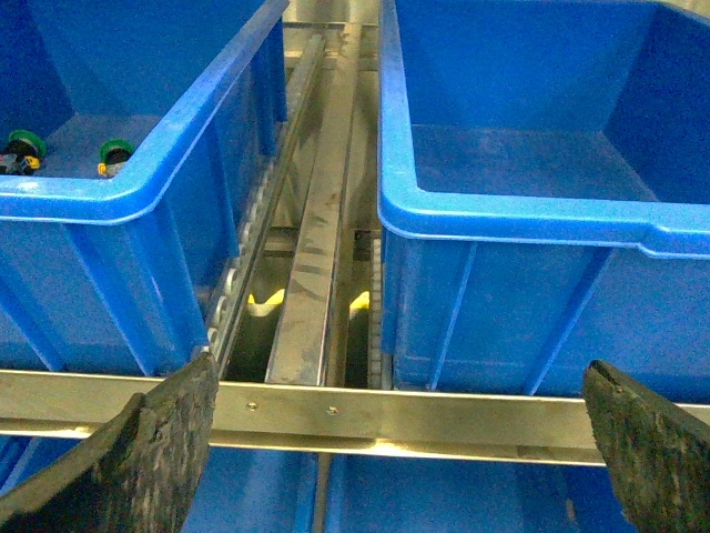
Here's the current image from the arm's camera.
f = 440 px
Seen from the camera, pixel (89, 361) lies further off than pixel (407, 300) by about 6 cm.
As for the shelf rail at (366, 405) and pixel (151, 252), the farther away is the shelf rail at (366, 405).
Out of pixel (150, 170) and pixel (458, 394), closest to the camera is pixel (150, 170).
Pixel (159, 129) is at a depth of 25 cm.
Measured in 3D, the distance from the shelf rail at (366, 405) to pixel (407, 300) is 9 cm.
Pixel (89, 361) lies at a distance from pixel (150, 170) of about 17 cm.
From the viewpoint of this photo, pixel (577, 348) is 27 cm away.
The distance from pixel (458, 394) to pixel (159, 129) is 24 cm.
